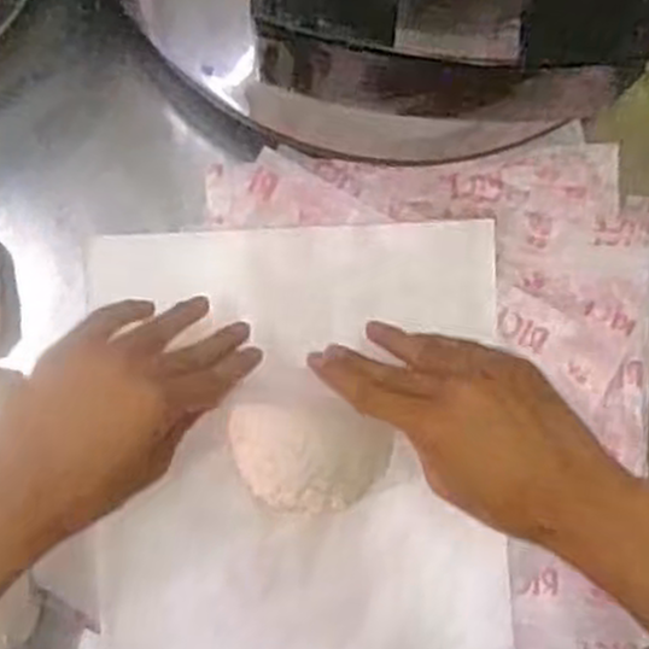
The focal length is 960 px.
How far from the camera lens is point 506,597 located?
568 millimetres

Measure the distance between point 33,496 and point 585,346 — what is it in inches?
13.22

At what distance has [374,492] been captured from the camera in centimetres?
57.8

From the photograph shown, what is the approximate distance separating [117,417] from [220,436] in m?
0.144

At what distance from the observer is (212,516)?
22.73 inches

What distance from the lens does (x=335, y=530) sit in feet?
1.896

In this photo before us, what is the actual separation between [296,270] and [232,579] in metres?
0.192

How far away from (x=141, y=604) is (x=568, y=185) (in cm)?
36.1

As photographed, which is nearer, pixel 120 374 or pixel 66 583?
pixel 120 374

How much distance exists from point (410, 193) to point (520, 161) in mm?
68

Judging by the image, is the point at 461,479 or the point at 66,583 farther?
the point at 66,583

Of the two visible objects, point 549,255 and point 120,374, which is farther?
point 549,255

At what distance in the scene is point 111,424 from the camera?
43.9 cm

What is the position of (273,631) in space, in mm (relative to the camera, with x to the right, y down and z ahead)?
(-31, 188, 569)

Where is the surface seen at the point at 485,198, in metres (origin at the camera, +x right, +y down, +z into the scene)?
(0.097, -0.074, 0.601)

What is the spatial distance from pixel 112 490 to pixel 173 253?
180 mm

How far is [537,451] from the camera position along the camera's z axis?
457mm

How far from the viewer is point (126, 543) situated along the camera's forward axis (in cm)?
57.0

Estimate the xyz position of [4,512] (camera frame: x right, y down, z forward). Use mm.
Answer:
(-141, 83, 414)

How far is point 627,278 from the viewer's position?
591mm

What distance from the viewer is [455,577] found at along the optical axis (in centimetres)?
56.7
